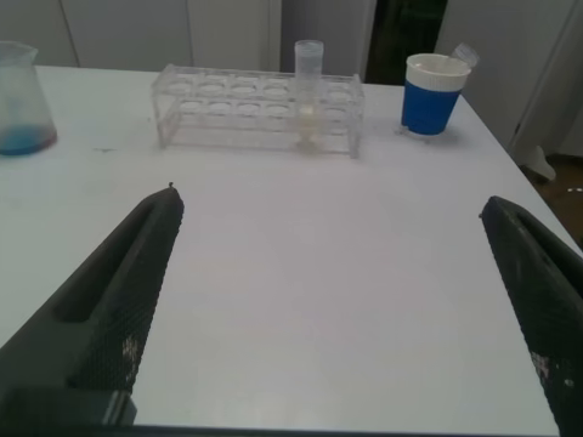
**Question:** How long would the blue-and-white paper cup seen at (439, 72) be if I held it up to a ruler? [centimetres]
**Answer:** 10.0 cm

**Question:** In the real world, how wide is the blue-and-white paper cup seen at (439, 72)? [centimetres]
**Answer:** 6.3 cm

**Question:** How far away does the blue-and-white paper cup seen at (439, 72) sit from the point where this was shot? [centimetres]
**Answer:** 49.7 cm

